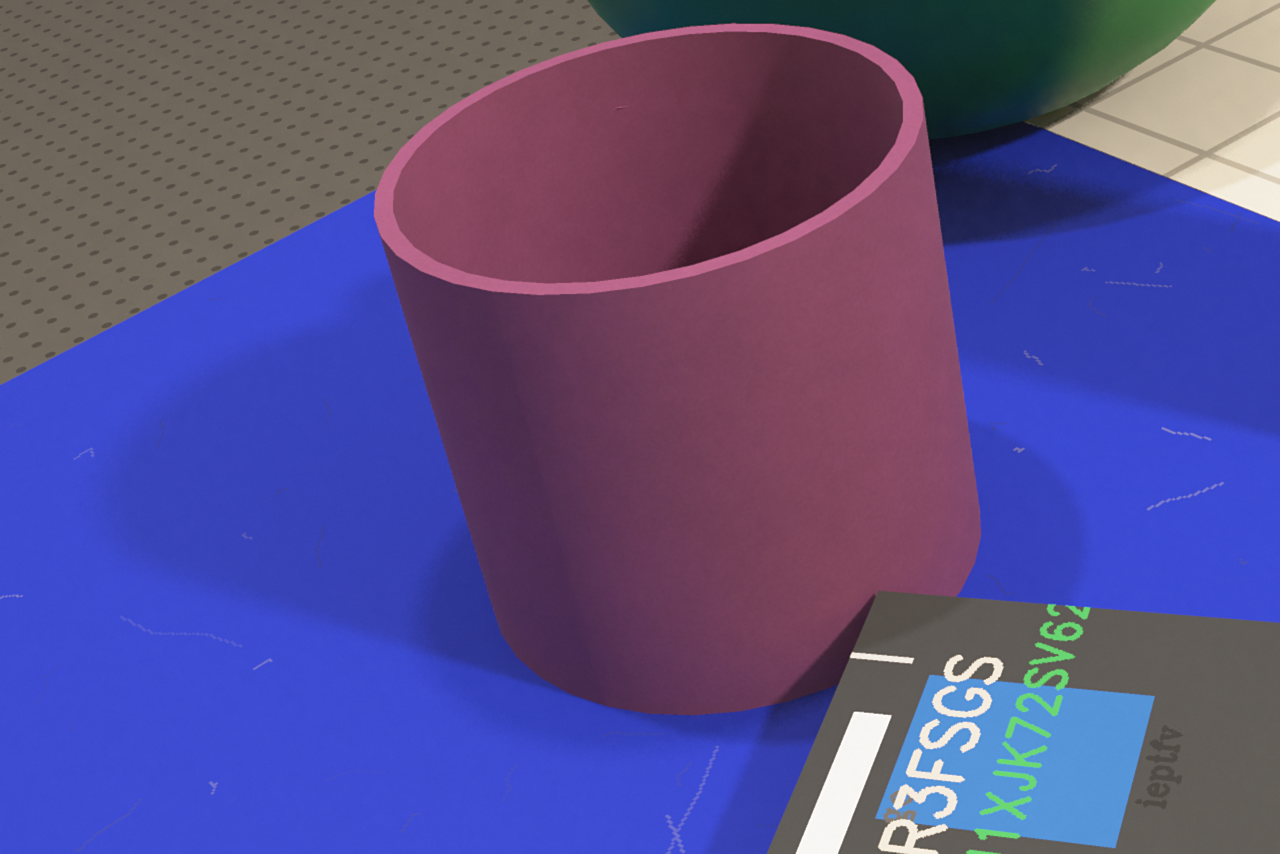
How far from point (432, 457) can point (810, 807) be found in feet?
0.471

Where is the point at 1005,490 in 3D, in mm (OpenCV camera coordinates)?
(63, 11, 374)

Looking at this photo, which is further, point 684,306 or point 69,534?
point 69,534

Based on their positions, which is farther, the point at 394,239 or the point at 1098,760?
the point at 394,239

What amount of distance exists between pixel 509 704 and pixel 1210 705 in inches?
4.49

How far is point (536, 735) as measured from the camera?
34.6cm

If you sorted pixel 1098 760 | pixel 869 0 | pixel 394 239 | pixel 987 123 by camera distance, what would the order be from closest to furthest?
pixel 1098 760 → pixel 394 239 → pixel 869 0 → pixel 987 123

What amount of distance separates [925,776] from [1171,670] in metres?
0.039

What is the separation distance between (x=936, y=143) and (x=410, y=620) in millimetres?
180

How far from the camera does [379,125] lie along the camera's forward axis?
2.436 m

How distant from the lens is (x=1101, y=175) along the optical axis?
45.8 cm

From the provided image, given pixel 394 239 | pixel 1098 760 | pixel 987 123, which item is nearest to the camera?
pixel 1098 760

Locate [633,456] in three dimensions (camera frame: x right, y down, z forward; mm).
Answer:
(-1, 4, 314)

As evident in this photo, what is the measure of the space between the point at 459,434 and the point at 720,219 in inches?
3.01

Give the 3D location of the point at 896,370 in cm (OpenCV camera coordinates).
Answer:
(3.8, -0.8, 32.3)

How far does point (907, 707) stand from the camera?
0.312 m

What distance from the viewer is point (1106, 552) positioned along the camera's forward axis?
0.355 metres

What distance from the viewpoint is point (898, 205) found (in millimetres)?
314

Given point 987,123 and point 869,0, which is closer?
point 869,0

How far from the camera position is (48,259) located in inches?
91.31

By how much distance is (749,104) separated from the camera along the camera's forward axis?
370 millimetres

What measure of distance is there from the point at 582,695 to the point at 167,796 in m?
0.070

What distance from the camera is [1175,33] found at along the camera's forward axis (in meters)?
0.458
